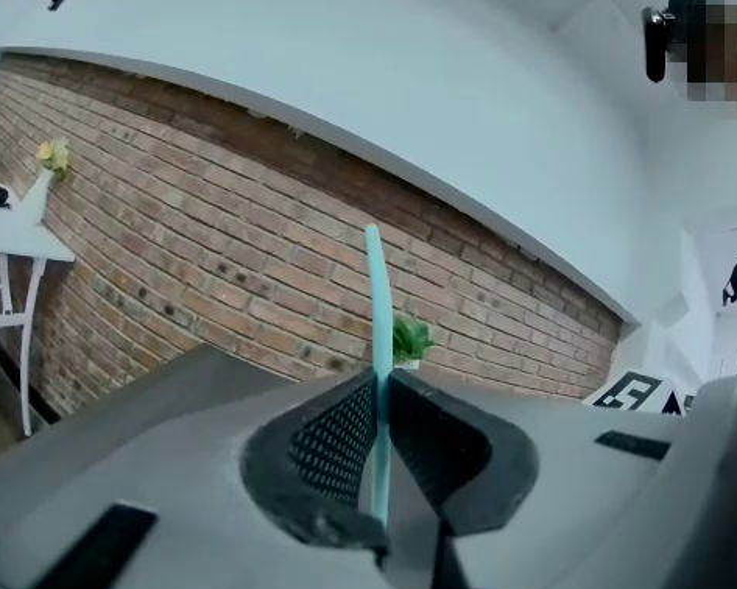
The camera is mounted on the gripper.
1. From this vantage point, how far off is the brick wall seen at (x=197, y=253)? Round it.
Approximately 60cm.
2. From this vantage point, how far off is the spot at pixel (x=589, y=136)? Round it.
Approximately 70cm.
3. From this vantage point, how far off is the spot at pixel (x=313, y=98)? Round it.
Approximately 50cm.
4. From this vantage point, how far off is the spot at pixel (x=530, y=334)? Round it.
Approximately 84cm.
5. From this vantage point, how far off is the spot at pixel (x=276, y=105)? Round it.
Approximately 51cm.
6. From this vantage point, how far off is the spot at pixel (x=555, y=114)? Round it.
Approximately 65cm.
